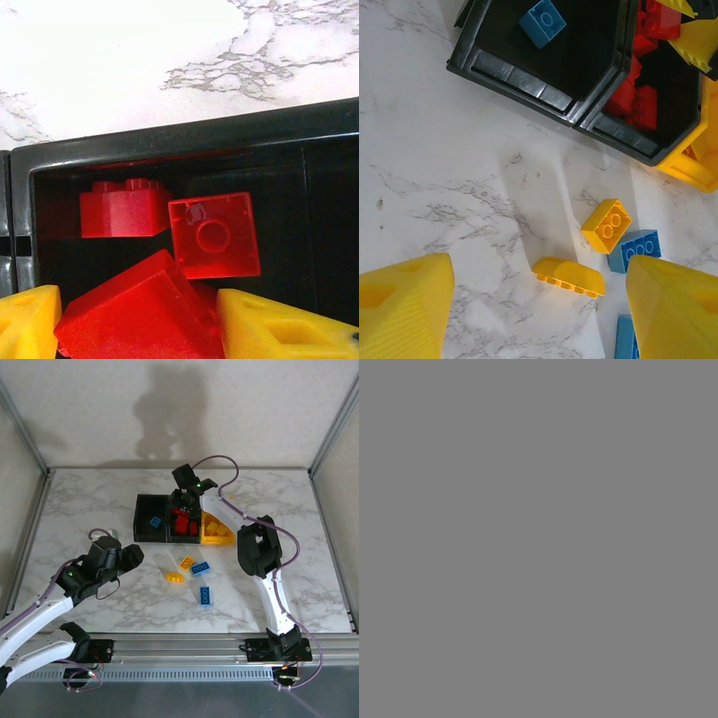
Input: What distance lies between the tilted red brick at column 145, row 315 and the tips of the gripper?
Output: about 0.4 inches
